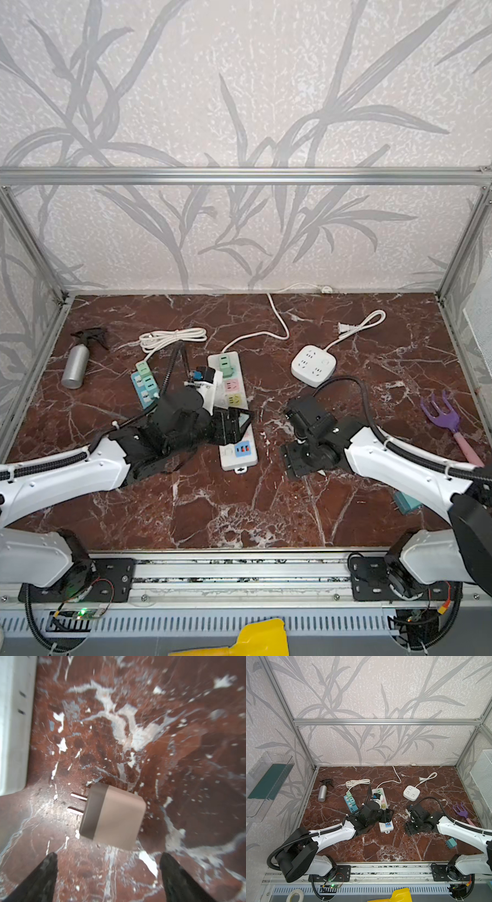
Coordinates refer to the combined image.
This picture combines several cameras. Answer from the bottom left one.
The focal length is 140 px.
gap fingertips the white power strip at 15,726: 119 mm
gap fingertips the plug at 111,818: 26 mm
